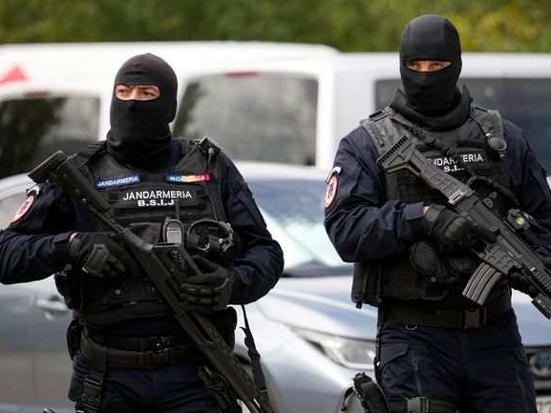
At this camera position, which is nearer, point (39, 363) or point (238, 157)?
point (39, 363)

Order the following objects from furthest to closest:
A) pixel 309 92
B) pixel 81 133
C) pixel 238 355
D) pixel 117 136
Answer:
pixel 81 133
pixel 309 92
pixel 238 355
pixel 117 136

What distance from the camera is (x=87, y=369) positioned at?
9590 mm

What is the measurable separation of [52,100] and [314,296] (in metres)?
11.6

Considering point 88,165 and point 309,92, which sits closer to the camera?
point 88,165

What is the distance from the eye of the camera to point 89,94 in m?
24.2

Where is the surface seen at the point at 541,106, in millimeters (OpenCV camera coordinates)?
(1805, -679, 20098)

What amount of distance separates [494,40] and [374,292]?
2484 centimetres

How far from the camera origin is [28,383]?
543 inches

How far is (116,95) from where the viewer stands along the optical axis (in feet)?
31.7

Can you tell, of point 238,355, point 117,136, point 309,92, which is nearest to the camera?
point 117,136

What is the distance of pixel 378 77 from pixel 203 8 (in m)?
37.6

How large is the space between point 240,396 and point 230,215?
66 centimetres

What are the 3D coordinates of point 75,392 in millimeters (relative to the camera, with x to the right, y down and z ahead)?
(-646, 602, 9606)

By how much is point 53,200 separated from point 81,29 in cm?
4534

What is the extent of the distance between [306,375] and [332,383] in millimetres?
162

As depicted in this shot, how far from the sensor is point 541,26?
35105mm

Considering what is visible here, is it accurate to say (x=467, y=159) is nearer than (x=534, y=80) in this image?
Yes

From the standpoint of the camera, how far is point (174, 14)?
5576 cm

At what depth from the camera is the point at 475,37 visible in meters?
34.9

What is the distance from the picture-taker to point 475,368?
388 inches

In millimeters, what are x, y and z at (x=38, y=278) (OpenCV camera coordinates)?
(-764, 231, 9583)

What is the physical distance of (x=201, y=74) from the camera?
2050 centimetres
